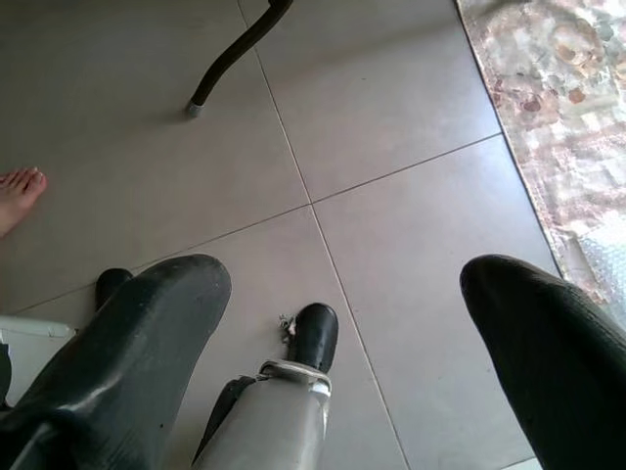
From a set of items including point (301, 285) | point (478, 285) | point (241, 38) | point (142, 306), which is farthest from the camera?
point (301, 285)

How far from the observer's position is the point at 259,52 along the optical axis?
0.702 metres

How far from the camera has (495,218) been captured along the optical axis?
0.660 metres

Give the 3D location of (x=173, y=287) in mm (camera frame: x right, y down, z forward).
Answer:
(-26, 10, 74)

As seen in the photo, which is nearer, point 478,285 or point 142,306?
point 142,306

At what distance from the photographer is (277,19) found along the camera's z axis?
0.542 meters

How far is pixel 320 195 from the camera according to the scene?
0.678m

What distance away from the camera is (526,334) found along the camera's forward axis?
74 mm

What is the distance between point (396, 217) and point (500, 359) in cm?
59.2

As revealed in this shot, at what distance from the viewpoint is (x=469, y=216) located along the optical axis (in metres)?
0.661

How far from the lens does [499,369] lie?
0.286ft

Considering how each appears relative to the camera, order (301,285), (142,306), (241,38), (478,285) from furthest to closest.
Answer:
(301,285)
(241,38)
(478,285)
(142,306)

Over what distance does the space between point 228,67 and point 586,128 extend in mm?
600

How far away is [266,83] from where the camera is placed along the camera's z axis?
2.286 ft

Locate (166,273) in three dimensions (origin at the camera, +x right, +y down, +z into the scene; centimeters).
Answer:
(-2.8, 0.8, 7.7)

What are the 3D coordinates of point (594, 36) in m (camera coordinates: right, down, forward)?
(0.484, -0.341, 0.684)

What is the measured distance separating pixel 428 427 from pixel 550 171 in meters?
0.465

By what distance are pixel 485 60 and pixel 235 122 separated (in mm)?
450

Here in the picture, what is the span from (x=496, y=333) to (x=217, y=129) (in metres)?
0.675

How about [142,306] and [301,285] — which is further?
[301,285]

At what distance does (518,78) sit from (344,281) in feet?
1.513

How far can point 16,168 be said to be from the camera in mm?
722

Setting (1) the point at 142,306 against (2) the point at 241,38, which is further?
(2) the point at 241,38
